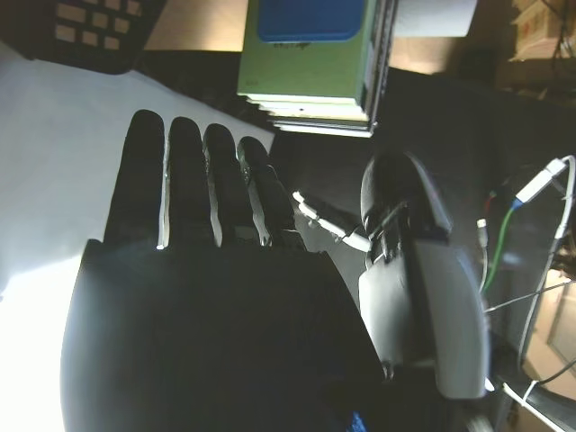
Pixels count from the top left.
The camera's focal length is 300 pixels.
Please give distance of point 508,121 from point 340,58.
[1] 47 centimetres
[2] 85 centimetres
[3] 154 centimetres
[4] 26 centimetres
[2]
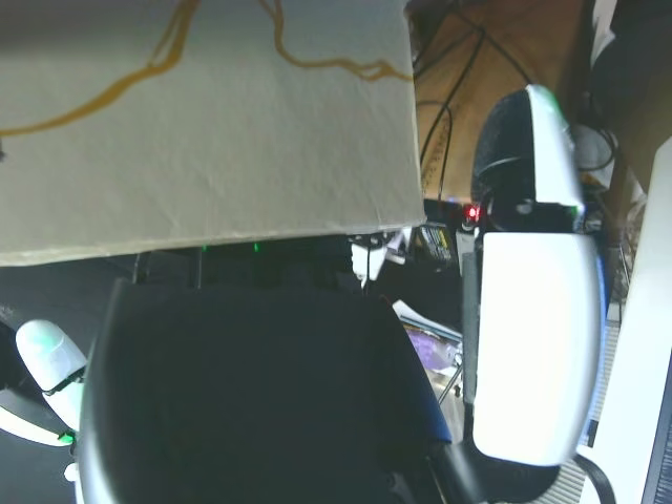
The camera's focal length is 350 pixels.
Please give distance of point 524,51 from point 519,67.
[1] 3 centimetres
[2] 9 centimetres
[3] 4 centimetres
[4] 6 centimetres
[1]
